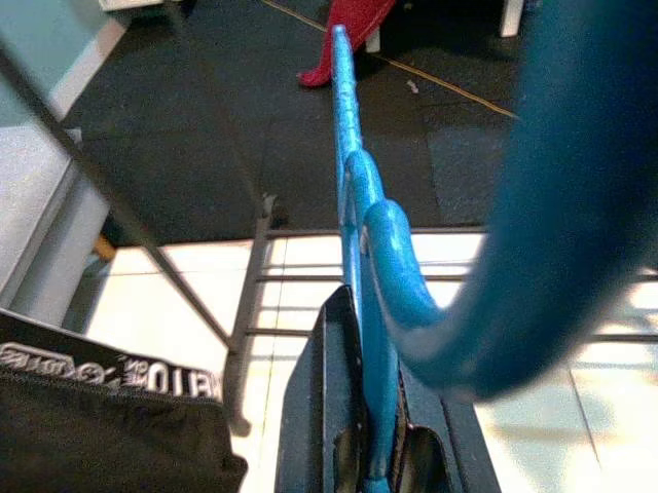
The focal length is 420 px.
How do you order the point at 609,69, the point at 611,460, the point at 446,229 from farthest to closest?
the point at 446,229, the point at 611,460, the point at 609,69

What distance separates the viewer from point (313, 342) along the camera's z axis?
0.080 meters

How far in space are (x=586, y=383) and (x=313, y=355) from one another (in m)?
0.827

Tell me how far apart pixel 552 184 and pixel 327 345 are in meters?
0.046

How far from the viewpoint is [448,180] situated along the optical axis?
104.3 centimetres

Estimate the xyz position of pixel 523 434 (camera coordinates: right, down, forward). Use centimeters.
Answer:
(32.6, 33.1, 68.7)

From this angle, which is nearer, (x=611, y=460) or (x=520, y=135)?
(x=520, y=135)

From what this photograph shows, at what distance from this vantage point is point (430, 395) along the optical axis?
70 millimetres

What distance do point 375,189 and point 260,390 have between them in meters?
0.780

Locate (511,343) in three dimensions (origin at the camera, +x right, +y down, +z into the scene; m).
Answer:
(0.027, 0.016, 0.060)

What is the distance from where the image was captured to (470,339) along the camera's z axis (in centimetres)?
6.2

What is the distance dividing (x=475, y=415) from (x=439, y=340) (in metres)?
0.018

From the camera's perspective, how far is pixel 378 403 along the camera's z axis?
0.069 meters

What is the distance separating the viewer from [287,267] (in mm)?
953

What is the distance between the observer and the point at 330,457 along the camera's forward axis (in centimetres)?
6.4

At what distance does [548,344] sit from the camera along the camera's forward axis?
6.0 cm

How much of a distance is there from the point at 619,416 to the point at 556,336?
2.708ft

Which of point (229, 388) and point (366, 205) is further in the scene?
point (229, 388)

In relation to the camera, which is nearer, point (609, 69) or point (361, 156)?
point (609, 69)

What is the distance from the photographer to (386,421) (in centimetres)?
6.9

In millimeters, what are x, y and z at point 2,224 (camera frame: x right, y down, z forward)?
(-526, -19, 668)

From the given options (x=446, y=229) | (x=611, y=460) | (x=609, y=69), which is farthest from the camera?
(x=446, y=229)
